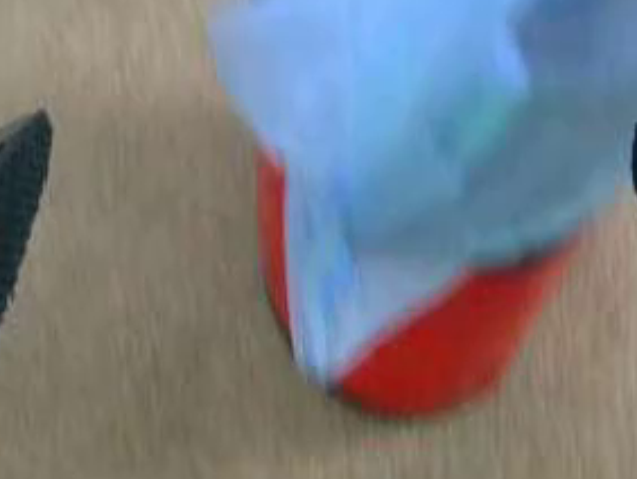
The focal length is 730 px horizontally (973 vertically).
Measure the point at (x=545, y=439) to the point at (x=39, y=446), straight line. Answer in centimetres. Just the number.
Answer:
31.1
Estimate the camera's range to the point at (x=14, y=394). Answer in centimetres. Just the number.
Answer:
46.6
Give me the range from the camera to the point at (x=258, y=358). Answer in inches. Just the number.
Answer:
19.1
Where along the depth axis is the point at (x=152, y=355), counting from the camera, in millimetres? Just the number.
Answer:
484
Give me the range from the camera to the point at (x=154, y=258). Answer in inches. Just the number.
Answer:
20.2
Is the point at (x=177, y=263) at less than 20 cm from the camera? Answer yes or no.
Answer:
No.
